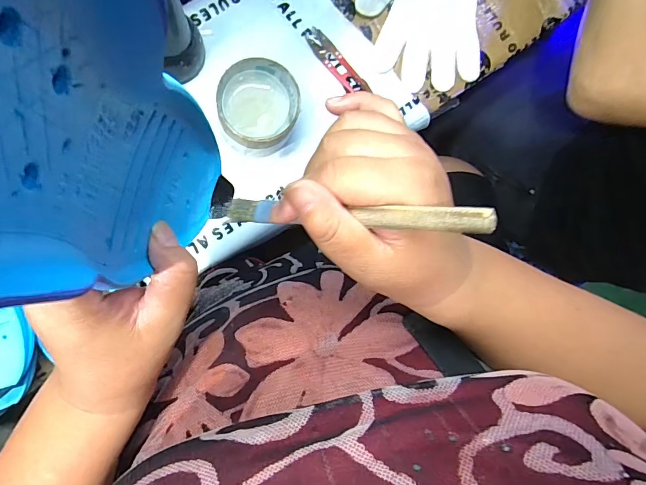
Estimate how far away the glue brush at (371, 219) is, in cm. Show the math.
Edges: (211, 211), (496, 220)
True span across the line of sight: about 15.2 cm
Span in the image = sqrt((496 - 211)^2 + (220 - 211)^2) = 285 px
Focal length: about 400 px
Distance from the camera = focal length * true span / span in the image = 400 * 15.2 / 285 = 21.3 cm
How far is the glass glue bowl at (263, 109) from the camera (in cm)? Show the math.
Edges: (258, 57), (258, 149)
True span across the line of sight: about 9.5 cm
Span in the image = 149 - 57 = 92 px
Distance from the camera = focal length * true span / span in the image = 400 * 9.5 / 92 = 41.3 cm
